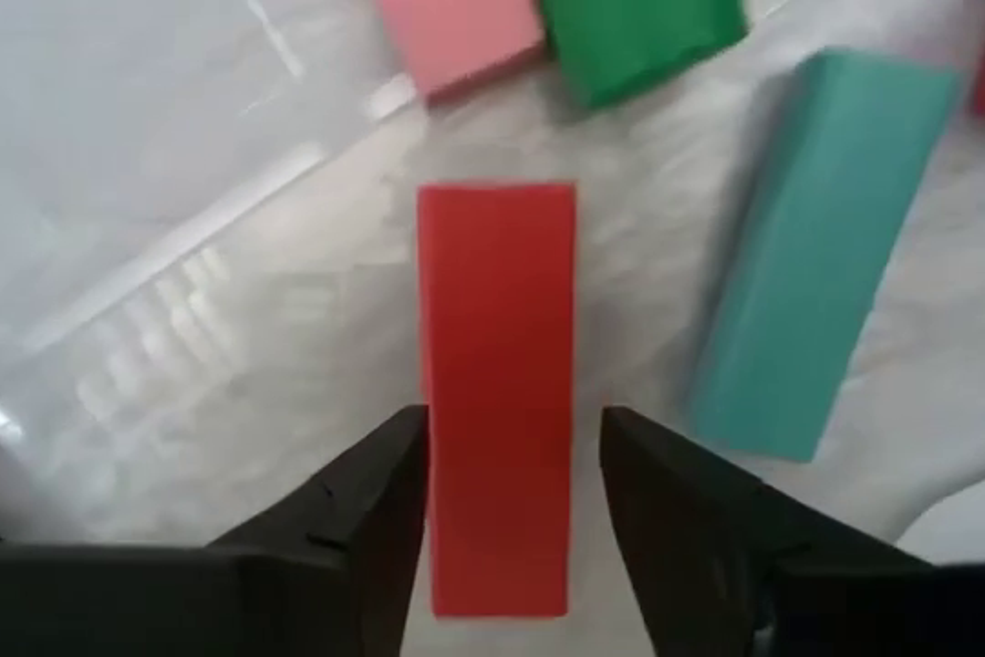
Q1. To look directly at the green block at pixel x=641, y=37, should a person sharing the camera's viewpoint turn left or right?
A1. right

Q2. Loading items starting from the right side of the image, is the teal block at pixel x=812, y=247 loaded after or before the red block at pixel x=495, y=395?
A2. before

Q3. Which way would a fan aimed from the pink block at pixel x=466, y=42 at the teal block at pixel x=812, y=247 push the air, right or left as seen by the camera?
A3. right

